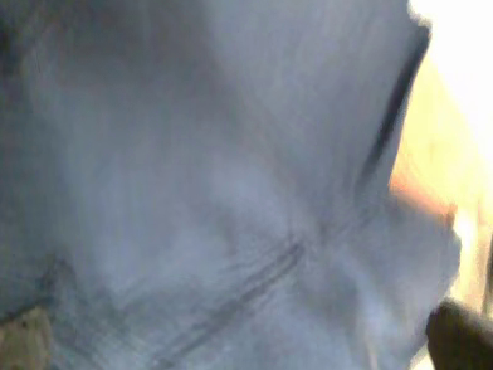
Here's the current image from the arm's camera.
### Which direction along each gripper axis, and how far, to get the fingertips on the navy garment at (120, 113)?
left 6.5cm, up 0.7cm and forward 14.4cm

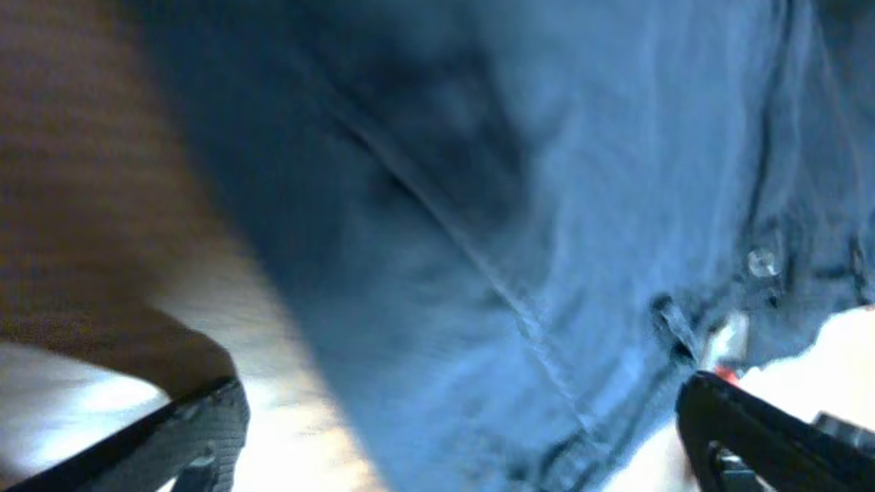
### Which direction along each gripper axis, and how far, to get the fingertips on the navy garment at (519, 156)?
right 1.8cm, up 3.1cm and forward 6.8cm

